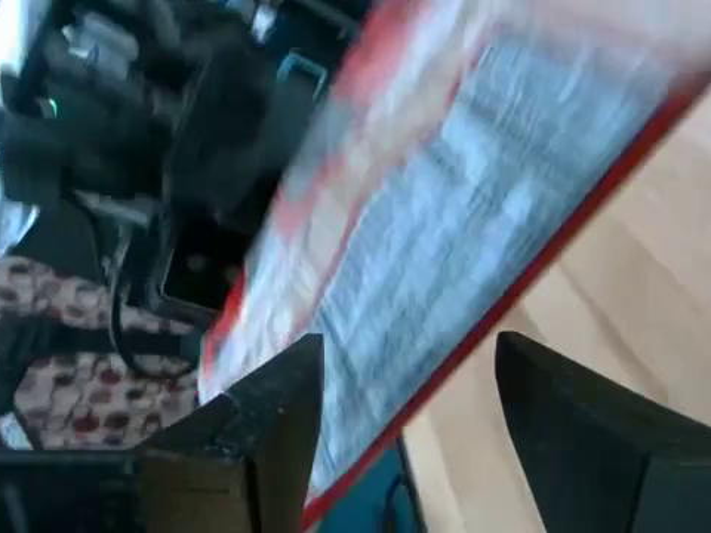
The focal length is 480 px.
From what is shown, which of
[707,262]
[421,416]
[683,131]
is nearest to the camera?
[707,262]

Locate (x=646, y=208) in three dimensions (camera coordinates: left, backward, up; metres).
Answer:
(-0.189, -0.308, 0.038)

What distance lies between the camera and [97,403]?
4.610ft

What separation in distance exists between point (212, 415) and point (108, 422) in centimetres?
155.6

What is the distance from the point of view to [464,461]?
38.6cm

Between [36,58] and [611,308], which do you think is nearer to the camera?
[36,58]

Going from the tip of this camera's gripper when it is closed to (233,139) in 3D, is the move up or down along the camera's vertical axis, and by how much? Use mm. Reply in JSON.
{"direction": "up", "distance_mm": 67}

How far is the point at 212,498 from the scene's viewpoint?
0.156ft

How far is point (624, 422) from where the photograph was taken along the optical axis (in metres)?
0.064

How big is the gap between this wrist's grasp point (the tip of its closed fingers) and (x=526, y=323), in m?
0.289

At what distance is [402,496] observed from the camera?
1.435 ft

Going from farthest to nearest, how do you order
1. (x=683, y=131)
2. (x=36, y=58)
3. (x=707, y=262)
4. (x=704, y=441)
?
1. (x=683, y=131)
2. (x=707, y=262)
3. (x=36, y=58)
4. (x=704, y=441)

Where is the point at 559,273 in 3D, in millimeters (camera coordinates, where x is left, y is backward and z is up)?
(-153, -357, -5)

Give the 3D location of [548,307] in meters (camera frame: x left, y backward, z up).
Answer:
(-0.144, -0.356, -0.030)

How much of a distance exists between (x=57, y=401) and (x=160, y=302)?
1.410 meters

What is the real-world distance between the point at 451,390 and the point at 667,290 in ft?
0.663

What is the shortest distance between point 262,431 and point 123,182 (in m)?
0.176

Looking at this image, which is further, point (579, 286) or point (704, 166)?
point (579, 286)

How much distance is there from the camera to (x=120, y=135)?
0.196m

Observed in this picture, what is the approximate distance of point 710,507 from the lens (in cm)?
4.8

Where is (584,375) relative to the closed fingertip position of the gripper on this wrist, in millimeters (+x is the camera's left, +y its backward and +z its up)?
(-27, 28, 1)

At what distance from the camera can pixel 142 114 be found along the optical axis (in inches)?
7.59

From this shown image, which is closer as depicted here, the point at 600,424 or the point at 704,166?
the point at 600,424

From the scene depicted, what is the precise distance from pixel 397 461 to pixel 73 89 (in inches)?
16.11

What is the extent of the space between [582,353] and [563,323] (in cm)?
2.8

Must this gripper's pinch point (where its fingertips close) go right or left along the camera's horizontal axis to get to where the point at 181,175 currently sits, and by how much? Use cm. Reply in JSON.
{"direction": "left", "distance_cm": 7.8}

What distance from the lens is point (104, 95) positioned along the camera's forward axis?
0.617 feet
